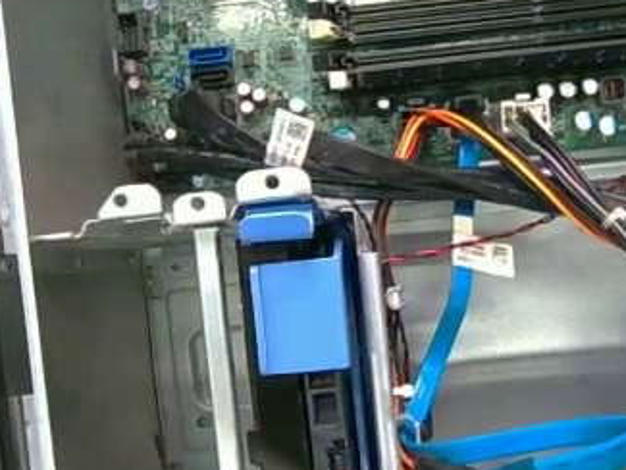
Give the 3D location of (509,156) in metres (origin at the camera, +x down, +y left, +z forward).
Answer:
(-0.027, -0.068, 0.263)

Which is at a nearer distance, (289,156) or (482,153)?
(289,156)

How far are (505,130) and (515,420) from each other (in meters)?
0.128

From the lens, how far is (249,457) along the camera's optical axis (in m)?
0.184

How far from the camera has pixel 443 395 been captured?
0.331 m

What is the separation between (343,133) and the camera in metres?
0.315

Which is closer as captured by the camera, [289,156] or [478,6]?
[289,156]

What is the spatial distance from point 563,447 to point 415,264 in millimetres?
130

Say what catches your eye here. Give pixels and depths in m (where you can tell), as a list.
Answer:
- blue data cable (522, 455)
- disk (299, 311): 0.178 m

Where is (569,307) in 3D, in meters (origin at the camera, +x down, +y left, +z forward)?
(0.031, -0.112, 0.327)

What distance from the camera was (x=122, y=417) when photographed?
0.283 metres

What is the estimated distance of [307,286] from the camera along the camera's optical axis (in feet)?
0.585

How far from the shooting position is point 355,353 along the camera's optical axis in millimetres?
185

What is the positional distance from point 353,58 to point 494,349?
0.451ft

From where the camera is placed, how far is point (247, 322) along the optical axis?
0.182 metres

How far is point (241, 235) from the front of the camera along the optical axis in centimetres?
17.5

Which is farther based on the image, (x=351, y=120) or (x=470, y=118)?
(x=351, y=120)
